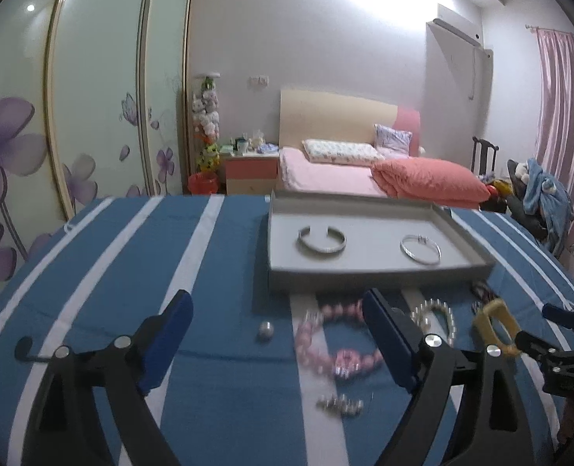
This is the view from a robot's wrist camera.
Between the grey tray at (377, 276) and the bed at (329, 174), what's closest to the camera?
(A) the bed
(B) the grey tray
B

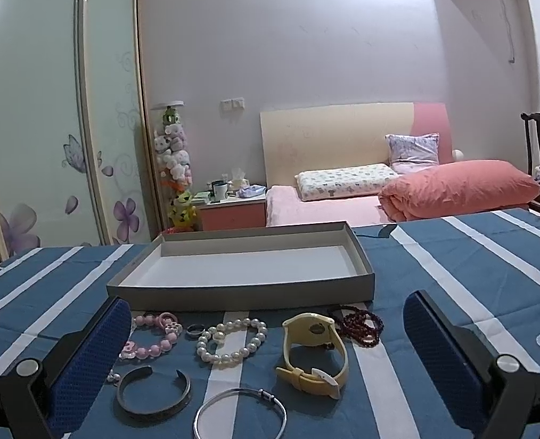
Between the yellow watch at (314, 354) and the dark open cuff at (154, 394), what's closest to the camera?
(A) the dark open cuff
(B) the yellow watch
A

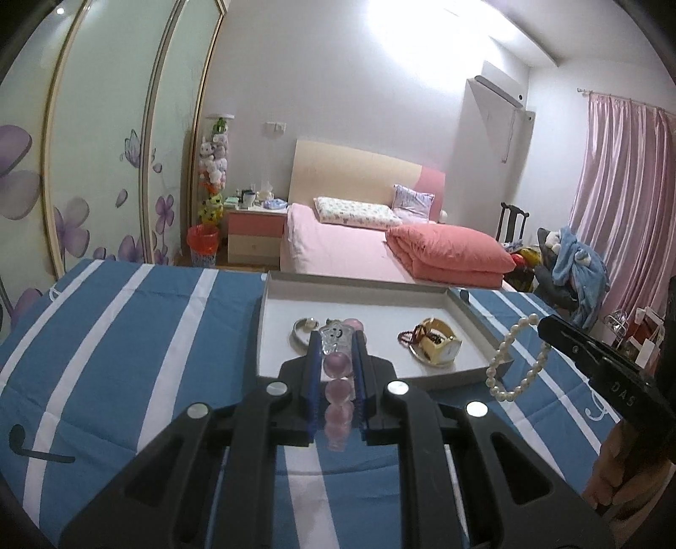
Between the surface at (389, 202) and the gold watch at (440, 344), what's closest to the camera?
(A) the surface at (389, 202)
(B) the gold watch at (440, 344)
B

